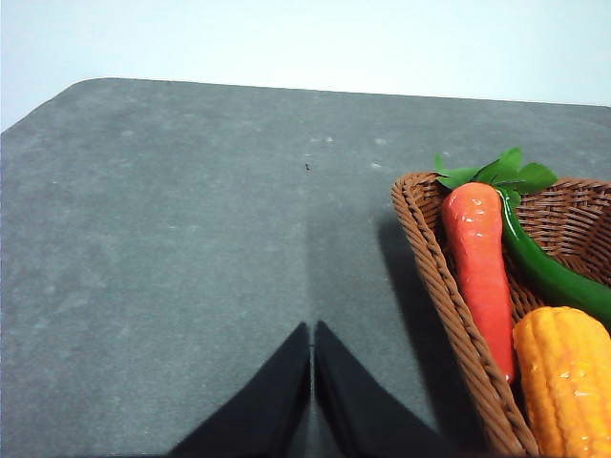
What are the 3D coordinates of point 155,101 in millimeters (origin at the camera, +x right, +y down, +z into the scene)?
(-233, -182, 624)

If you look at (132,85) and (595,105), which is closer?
(132,85)

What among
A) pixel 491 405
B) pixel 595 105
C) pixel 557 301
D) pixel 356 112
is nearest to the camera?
pixel 491 405

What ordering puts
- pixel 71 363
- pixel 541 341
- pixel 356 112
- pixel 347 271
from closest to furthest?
pixel 541 341
pixel 71 363
pixel 347 271
pixel 356 112

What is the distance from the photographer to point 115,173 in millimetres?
436

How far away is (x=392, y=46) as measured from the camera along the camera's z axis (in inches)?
27.24

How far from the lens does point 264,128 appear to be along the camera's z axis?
569 millimetres

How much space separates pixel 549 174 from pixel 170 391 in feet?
0.976

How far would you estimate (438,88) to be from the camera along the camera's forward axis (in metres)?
0.734

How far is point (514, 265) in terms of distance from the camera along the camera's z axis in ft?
1.034

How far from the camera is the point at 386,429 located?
2.90 inches

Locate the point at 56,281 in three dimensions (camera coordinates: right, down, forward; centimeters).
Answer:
(-18.2, 3.7, 30.4)

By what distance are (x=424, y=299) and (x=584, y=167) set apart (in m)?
0.356

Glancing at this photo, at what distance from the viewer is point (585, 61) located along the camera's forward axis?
71.9 cm

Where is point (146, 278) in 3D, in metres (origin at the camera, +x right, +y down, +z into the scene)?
(-0.123, 0.036, 0.313)

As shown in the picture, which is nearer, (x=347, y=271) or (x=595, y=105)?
(x=347, y=271)

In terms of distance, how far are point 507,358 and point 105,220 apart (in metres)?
0.320

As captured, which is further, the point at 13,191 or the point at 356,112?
the point at 356,112

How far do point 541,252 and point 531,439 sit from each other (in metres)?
0.176

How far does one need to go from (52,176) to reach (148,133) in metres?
0.133

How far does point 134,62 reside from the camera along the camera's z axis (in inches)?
27.04

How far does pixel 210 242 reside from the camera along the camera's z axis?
0.354 metres

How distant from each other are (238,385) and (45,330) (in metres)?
0.127
